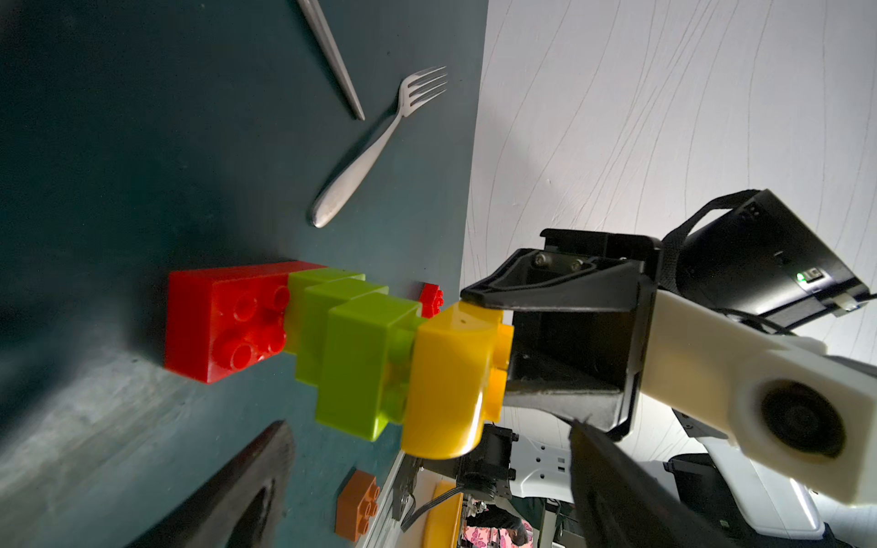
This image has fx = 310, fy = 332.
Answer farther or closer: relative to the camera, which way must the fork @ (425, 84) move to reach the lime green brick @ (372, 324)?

closer

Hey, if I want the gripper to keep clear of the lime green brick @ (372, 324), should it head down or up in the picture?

down

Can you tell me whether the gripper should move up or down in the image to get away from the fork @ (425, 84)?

down

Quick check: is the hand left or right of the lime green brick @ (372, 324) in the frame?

right

